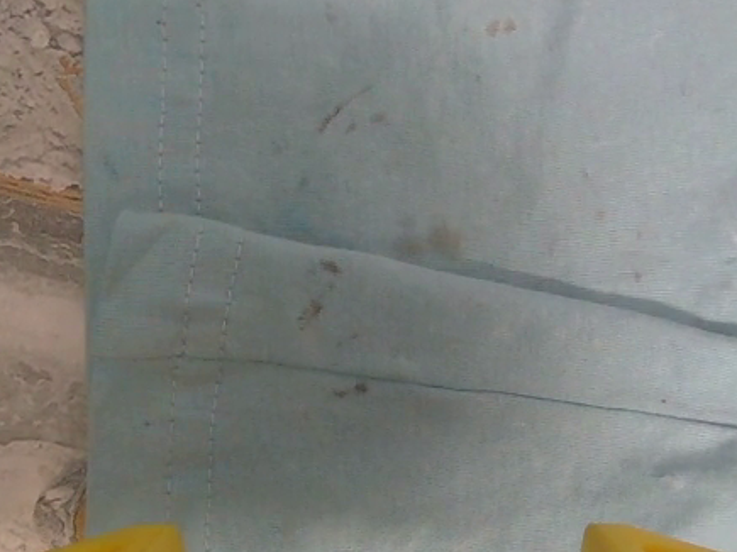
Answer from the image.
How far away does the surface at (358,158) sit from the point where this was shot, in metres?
0.130 metres
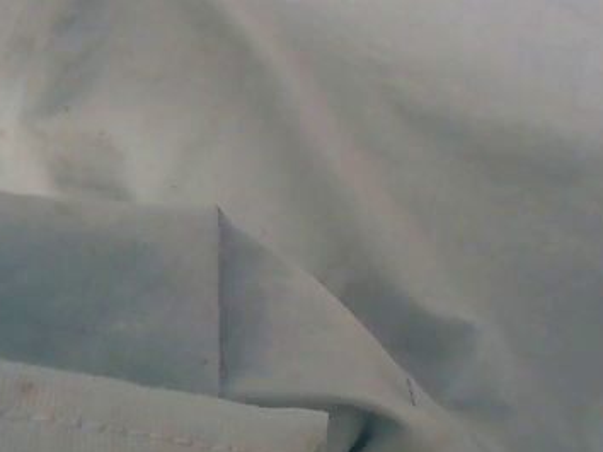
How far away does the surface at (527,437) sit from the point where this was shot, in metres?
0.173 metres
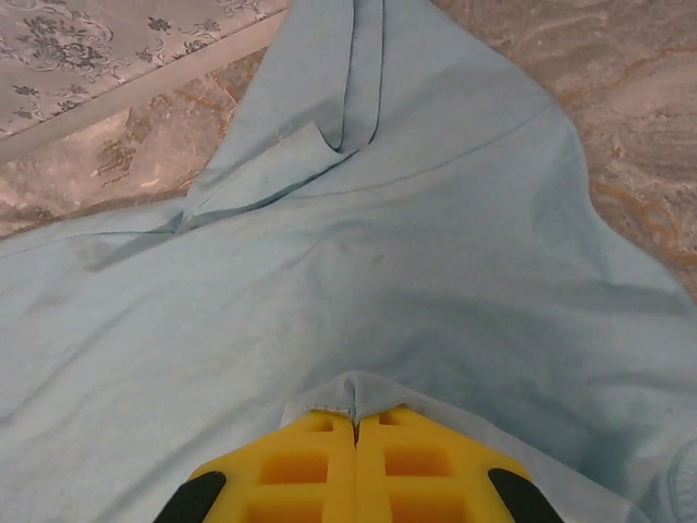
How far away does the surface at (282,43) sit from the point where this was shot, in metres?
0.252 metres
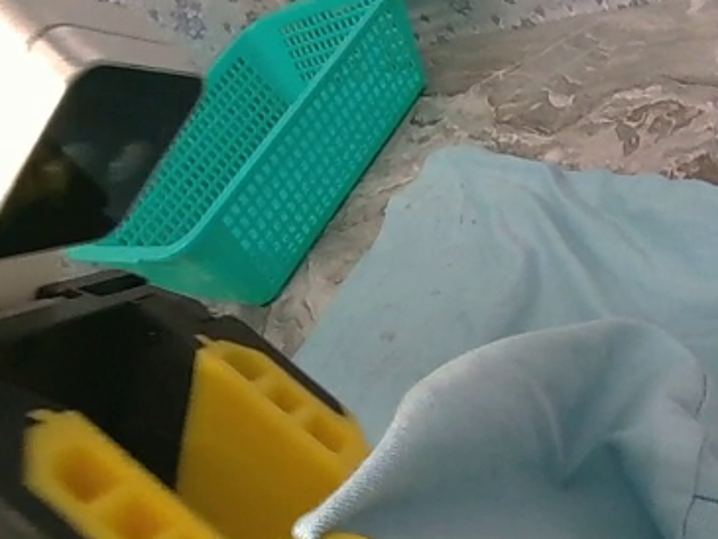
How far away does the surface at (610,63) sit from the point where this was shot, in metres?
0.580 metres
